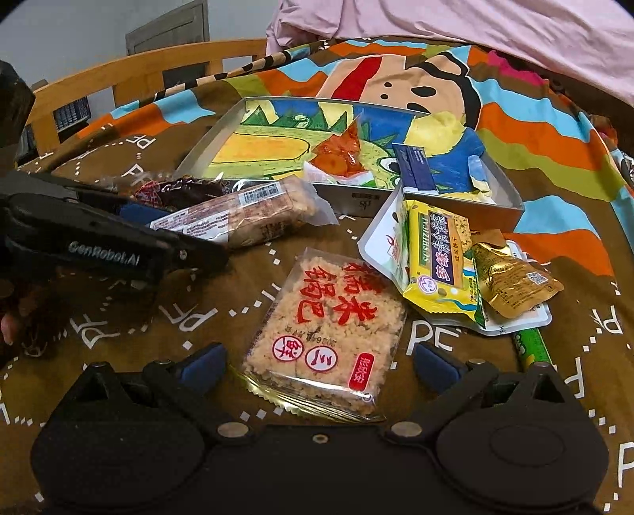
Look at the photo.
> 0.4 m — is the orange packet @ (340, 152) closer than that to the camera? (yes/no)
Yes
> Checking: how far is the flat rice cracker packet @ (329, 321) from my camera right now?
About 0.162 m
> Q: distance between the spot at pixel (445, 136) and the yellow packet @ (440, 257)?
About 0.308 m
> Depth to the gold sachet @ (511, 278), please.
About 0.176 m
> If you stretched a string from the flat rice cracker packet @ (329, 321) straight to the spot at pixel (372, 107), how long would it be?
About 0.386 m
> Depth estimate for the green stick @ (530, 348), please.
About 0.143 m
> How far is the brown blanket @ (119, 316) to the blue packet @ (415, 167)?
About 0.329 m
> How big is the depth gap between the blue packet @ (415, 167) and the yellow packet @ (440, 257)?
About 0.137 m
